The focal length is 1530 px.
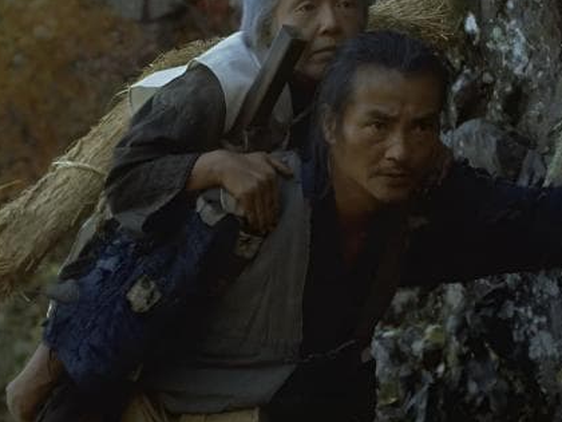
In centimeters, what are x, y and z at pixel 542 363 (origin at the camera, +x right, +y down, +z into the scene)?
(97, 56, 570)

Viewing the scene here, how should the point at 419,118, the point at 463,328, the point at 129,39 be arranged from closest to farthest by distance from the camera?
the point at 419,118
the point at 463,328
the point at 129,39

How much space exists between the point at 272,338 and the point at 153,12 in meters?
7.79

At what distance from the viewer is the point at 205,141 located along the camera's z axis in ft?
14.1

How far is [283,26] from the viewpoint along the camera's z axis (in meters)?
4.31

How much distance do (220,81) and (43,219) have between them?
38.6 inches

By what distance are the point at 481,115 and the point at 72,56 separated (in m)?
6.81

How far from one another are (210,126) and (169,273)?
438mm

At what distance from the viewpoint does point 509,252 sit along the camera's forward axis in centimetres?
435

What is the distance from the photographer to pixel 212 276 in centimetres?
416

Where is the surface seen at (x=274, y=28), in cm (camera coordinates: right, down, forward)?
(-2, -54, 449)

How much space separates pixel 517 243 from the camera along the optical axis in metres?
4.32

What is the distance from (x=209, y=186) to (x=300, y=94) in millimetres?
525

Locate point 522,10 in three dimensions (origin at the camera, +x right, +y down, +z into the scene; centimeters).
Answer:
(94, -78, 594)

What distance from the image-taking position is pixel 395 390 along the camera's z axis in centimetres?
656

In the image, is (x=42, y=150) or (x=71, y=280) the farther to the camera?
(x=42, y=150)

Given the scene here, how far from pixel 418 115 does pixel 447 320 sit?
8.65ft

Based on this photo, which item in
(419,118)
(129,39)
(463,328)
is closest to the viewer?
(419,118)

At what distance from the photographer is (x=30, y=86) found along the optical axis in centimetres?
1301

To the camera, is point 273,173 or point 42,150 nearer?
point 273,173

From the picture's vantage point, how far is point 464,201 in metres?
4.33

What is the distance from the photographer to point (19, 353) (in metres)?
13.5

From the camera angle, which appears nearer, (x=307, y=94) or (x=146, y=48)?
(x=307, y=94)
